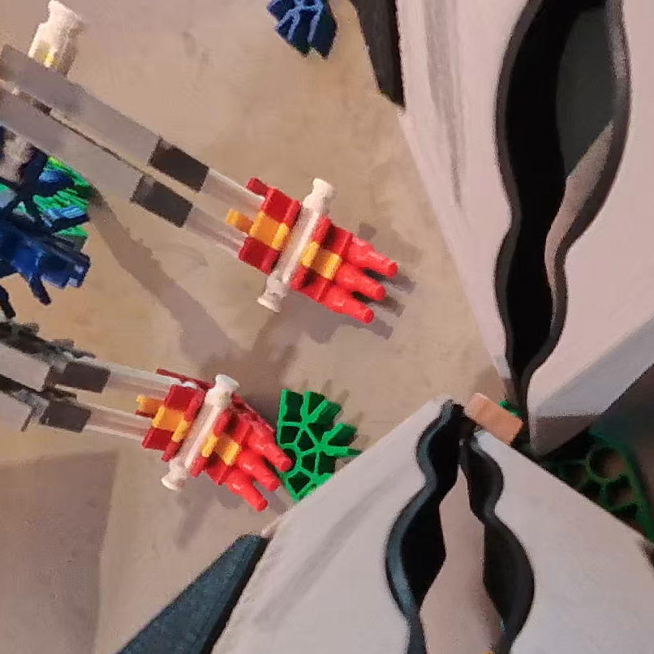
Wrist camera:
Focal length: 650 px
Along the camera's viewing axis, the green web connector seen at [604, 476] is 0.128m out.
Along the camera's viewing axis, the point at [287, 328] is 0.195m out.
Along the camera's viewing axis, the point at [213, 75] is 0.238m out.
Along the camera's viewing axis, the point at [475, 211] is 0.113m out.
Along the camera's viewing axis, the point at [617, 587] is 0.074m out.
